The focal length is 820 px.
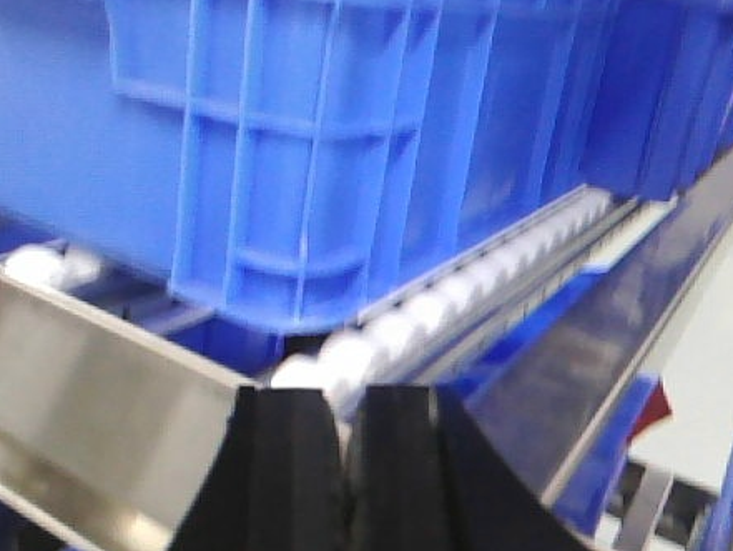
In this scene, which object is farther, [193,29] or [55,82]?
[55,82]

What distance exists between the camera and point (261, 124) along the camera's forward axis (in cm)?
30.6

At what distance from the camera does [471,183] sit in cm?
45.5

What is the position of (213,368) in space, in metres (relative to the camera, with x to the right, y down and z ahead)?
(-0.050, 0.030, 0.272)

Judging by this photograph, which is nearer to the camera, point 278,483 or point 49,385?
point 278,483

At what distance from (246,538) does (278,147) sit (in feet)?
0.791

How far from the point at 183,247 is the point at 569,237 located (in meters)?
0.344

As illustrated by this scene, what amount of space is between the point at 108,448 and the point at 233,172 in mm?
112

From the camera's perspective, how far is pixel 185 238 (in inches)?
13.27

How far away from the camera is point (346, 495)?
9.3cm

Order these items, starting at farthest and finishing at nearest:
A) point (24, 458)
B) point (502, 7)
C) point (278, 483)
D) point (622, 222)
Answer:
point (622, 222)
point (502, 7)
point (24, 458)
point (278, 483)

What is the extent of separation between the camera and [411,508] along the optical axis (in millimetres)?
92

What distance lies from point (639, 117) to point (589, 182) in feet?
0.209

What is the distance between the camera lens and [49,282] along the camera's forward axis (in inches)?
15.02

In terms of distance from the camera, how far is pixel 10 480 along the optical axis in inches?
13.03

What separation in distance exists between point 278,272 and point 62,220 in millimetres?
129

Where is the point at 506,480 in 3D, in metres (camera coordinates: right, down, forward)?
(0.015, 0.022, 0.094)

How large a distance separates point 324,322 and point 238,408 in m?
0.230

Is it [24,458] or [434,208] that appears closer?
[24,458]

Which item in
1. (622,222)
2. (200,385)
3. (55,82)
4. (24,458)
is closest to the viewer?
(200,385)

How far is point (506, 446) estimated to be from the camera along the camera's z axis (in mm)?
255

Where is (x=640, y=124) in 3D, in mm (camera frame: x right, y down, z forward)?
(215, -120, 650)

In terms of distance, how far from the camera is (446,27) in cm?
35.7
